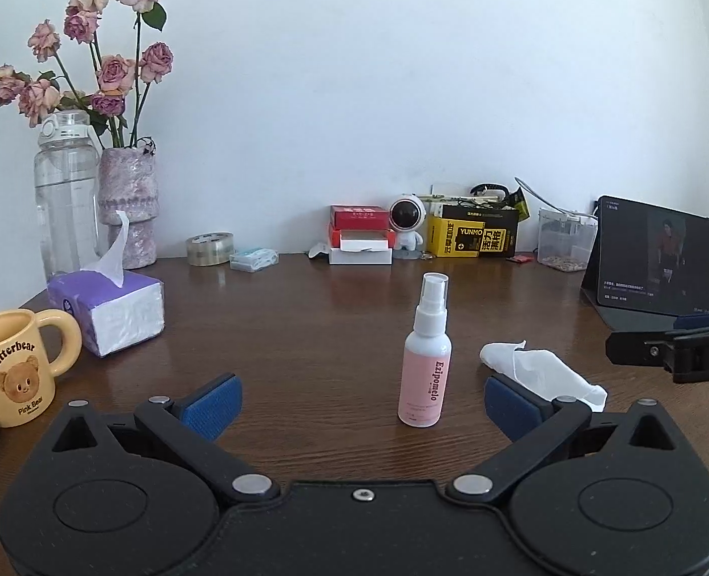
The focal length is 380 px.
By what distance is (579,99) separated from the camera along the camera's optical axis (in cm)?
76.9

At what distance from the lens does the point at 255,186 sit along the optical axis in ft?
2.422

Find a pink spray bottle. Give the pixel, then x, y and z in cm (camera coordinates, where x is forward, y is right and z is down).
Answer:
[427,363], at (25.0, 4.9, 5.2)

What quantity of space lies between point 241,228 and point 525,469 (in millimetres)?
765

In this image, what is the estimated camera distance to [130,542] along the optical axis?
0.041 m

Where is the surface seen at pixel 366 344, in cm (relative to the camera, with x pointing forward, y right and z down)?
(40.3, 1.2, 6.1)

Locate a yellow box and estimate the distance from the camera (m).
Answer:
(474, 237), 0.772 m

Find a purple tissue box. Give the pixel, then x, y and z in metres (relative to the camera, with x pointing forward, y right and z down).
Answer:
(112,305), at (0.326, -0.247, 0.018)

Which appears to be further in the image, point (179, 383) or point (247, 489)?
point (179, 383)

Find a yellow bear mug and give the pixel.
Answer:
(11, 366)

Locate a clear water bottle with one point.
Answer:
(64, 189)

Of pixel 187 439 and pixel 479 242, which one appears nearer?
pixel 187 439

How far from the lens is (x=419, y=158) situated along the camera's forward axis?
774 mm

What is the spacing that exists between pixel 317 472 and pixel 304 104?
0.692m

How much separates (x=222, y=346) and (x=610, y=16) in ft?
4.173

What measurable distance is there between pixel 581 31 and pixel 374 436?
43.14 inches

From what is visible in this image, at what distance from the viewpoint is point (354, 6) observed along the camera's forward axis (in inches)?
25.13

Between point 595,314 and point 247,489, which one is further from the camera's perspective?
point 595,314

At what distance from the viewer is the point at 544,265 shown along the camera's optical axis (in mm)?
768

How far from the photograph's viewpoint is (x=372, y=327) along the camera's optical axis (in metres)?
0.447

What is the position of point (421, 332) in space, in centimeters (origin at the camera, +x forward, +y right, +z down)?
(25.1, 4.5, 3.0)

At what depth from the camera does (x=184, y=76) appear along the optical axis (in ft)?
2.077
